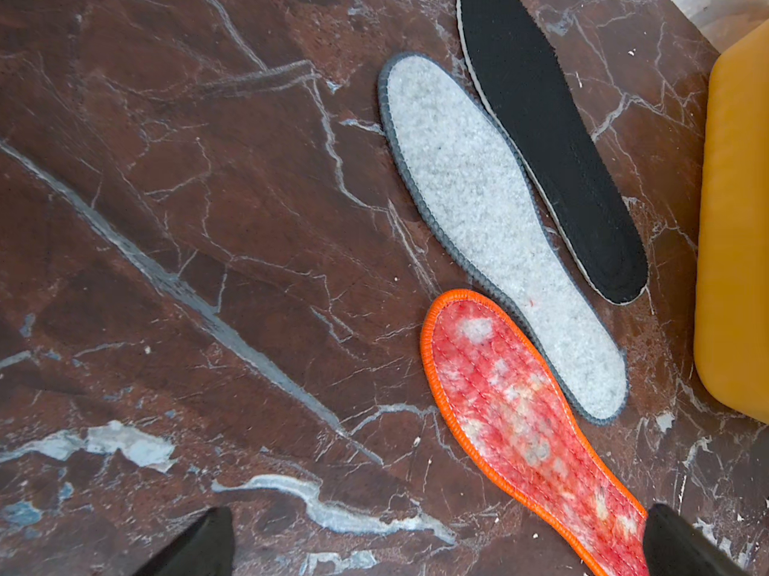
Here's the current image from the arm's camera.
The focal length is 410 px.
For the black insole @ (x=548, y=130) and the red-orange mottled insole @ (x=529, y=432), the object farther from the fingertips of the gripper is the black insole.
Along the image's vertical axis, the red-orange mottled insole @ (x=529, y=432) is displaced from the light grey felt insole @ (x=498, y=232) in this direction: down.
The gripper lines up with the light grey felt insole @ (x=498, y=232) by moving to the right.
